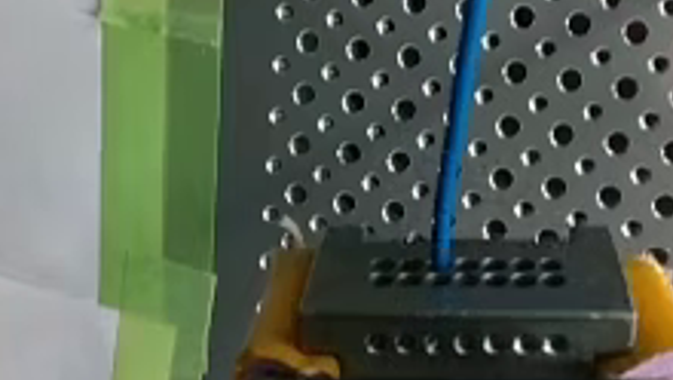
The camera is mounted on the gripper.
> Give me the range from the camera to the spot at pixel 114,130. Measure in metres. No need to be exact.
0.39 m
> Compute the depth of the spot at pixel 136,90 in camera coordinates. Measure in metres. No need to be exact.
0.38 m
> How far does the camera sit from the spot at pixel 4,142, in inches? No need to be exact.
16 in
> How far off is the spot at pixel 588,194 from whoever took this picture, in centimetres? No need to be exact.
33 cm
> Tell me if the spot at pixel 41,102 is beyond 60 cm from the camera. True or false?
false
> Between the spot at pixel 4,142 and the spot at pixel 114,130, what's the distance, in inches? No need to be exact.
2 in
